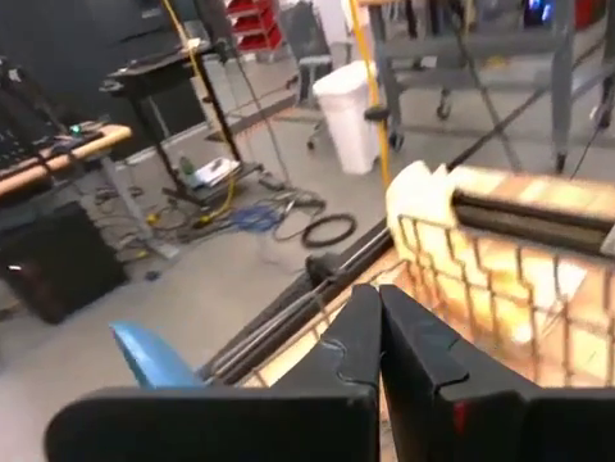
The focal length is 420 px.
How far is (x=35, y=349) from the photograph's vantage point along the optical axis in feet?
7.237

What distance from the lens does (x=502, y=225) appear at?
60.3 cm

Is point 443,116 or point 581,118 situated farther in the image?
point 443,116

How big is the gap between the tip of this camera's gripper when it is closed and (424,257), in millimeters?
504

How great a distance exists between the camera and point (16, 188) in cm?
196.4

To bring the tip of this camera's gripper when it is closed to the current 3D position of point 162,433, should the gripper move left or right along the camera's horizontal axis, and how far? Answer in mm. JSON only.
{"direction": "left", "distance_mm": 33}

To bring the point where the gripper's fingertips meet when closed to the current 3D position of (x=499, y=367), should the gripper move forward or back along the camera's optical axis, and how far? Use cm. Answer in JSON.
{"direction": "back", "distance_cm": 4.7}

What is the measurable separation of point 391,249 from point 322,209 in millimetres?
1857

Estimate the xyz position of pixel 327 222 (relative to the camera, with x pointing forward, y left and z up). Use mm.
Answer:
(2397, -120, 48)

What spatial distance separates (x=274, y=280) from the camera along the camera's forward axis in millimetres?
2105

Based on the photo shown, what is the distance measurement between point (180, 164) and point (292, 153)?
3.016 feet

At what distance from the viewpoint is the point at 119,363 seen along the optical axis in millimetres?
1945

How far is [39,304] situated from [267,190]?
1.473 m

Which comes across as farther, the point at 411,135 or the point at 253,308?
the point at 411,135

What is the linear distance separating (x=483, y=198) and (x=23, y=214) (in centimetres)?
228.5

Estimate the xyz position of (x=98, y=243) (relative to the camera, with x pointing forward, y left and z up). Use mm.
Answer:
(2391, 1149, -68)

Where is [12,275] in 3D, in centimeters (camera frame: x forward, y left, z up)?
(217.6, 145.8, -22.0)

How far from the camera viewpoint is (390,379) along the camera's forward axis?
89 millimetres

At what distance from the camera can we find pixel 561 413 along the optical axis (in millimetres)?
34

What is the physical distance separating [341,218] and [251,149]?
1.496 metres

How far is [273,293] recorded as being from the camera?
203.0 centimetres

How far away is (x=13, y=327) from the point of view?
2.427 meters

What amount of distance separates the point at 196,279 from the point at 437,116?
2.107m

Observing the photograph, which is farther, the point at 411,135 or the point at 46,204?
the point at 411,135

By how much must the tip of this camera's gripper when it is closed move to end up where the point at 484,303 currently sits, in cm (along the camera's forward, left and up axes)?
(38.6, -19.9, -6.9)
